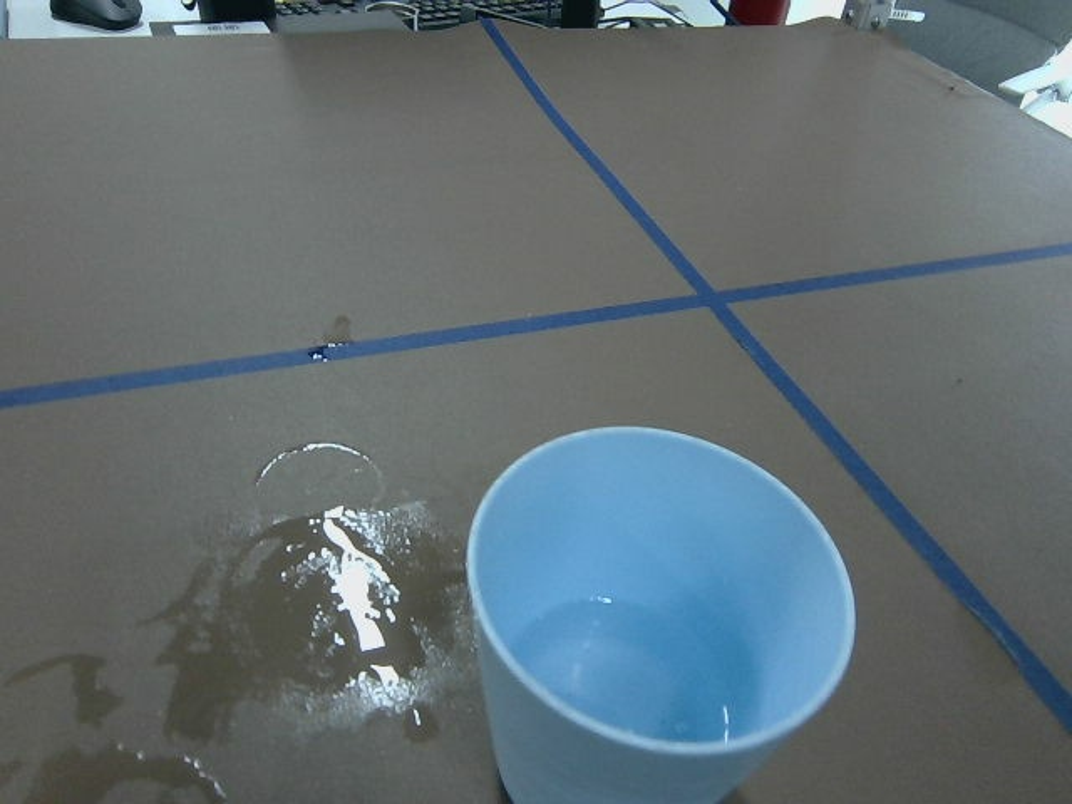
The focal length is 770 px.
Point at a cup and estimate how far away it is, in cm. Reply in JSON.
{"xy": [664, 612], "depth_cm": 20.8}
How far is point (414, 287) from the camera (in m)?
0.363
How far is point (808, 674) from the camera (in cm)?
15.7
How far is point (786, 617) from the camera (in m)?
0.171
